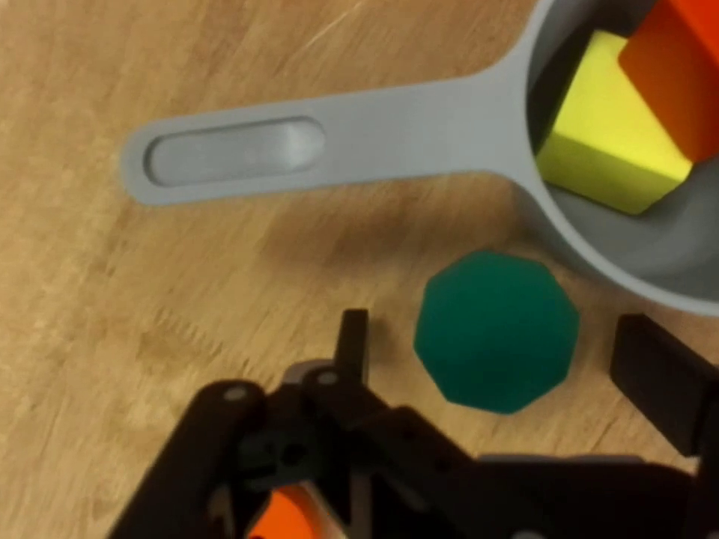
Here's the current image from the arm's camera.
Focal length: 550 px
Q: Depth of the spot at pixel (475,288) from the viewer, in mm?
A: Roughly 128 mm.
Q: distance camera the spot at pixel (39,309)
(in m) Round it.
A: 0.19 m or so.
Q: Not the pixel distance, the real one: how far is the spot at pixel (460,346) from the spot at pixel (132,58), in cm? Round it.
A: About 14 cm, straight-line.
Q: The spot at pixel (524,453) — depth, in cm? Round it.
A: The spot at pixel (524,453) sits about 16 cm away.
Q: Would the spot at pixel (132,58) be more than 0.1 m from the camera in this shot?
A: Yes
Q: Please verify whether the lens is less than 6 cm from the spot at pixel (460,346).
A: No
